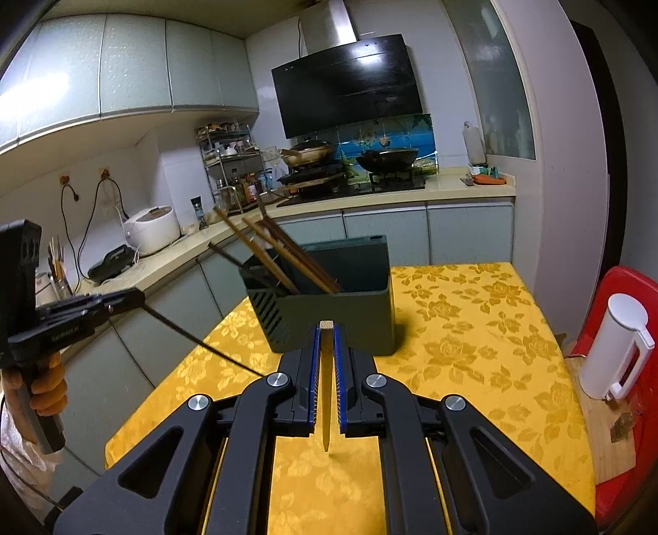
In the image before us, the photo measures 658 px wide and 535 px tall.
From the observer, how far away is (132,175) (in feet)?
3.588

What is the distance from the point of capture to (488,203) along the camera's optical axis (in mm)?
833

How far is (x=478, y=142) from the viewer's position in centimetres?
106.3

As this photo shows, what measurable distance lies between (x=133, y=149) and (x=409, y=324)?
1.680 m

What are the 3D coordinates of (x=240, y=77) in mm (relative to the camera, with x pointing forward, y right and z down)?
(1292, -588, -1324)

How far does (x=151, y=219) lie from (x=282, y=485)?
1.185 m

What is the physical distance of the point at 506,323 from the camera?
1.097 feet

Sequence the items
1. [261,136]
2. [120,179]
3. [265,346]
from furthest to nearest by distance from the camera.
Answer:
1. [261,136]
2. [120,179]
3. [265,346]

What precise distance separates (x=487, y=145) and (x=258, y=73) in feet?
5.222

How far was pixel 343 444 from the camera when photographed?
0.237 meters

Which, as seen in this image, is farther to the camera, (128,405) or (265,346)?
(128,405)

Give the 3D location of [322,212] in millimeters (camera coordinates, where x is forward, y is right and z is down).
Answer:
(1121, -19, -257)

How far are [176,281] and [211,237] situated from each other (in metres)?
0.241

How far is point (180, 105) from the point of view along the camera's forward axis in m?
0.921

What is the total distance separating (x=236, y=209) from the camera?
1.398 m

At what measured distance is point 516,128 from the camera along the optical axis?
0.619 m

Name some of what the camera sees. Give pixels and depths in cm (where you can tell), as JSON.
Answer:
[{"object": "red stool", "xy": [622, 280]}, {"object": "holder", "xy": [329, 313], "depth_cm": 34.1}, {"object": "white jug", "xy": [617, 350]}, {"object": "light wooden chopstick", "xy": [326, 387]}]
